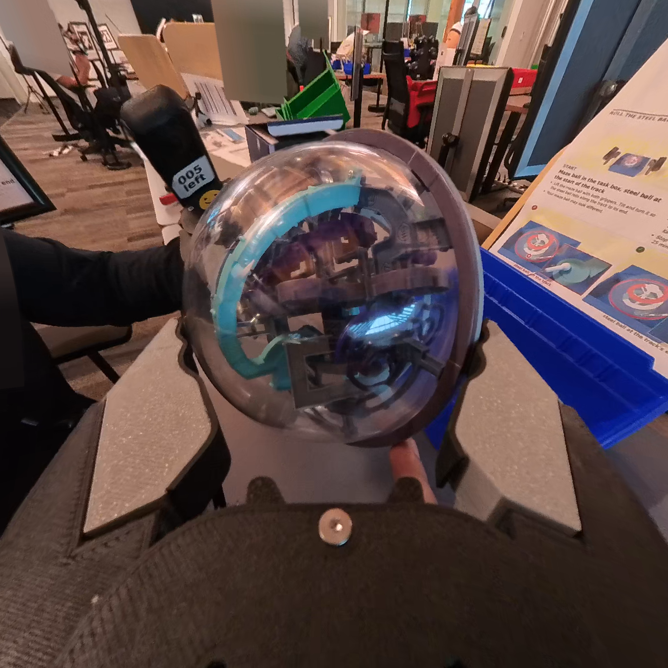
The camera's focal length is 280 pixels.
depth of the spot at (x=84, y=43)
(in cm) 331.2 centimetres
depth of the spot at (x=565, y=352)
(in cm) 33.6 centimetres
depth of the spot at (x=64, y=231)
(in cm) 220.7 centimetres
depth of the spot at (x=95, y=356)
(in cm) 89.5 centimetres
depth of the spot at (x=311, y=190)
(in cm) 11.2 centimetres
